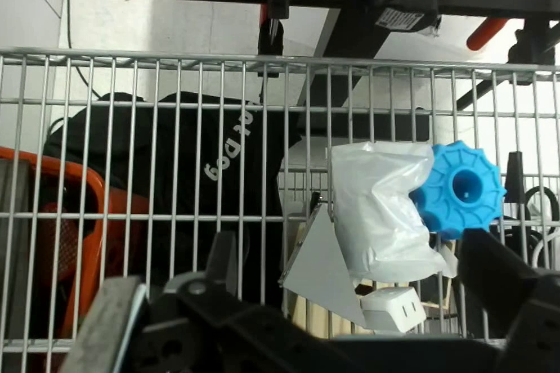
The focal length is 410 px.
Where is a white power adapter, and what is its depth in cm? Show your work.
Position in the image: (393, 309)
Edge pixels: (366, 319), (420, 301)
Size in pixels = √((420 - 366)² + (319 - 301)²) = 57 px
True size ≈ 4.8 cm
Depth = focal length × true size / size in pixels = 410 × 4.8 / 57 = 34.5 cm
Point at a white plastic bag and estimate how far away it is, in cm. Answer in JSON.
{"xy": [382, 211], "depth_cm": 32.6}
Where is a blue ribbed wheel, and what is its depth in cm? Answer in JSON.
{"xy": [464, 189], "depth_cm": 35.7}
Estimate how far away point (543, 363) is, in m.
0.078
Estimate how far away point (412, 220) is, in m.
0.330
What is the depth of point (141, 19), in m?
1.101
